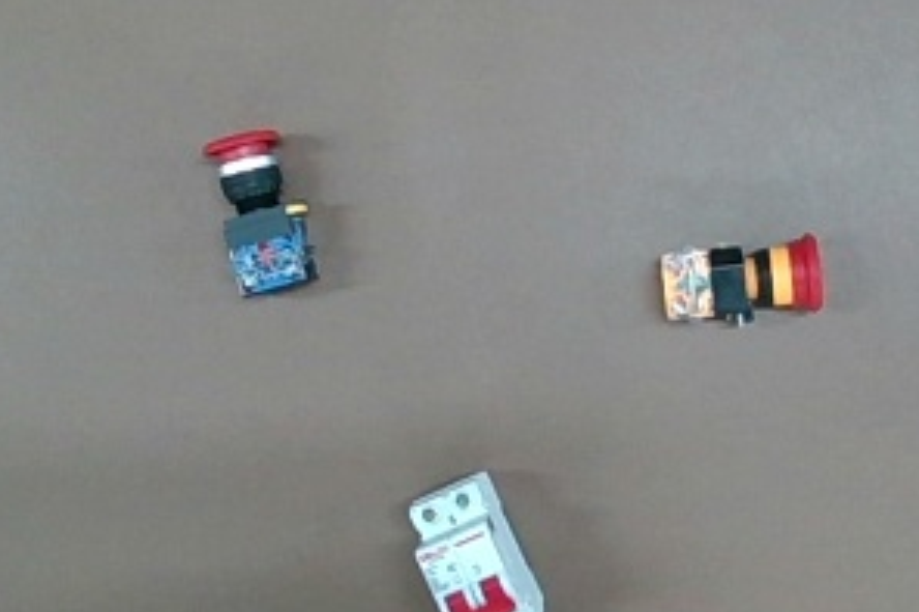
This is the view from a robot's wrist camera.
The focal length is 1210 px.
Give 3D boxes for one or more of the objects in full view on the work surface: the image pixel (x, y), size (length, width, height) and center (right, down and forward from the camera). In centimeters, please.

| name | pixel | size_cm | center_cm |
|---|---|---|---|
| small electronic component | [268, 243] | [7.8, 3.9, 2.9] | [-9.4, -4.6, 61.3] |

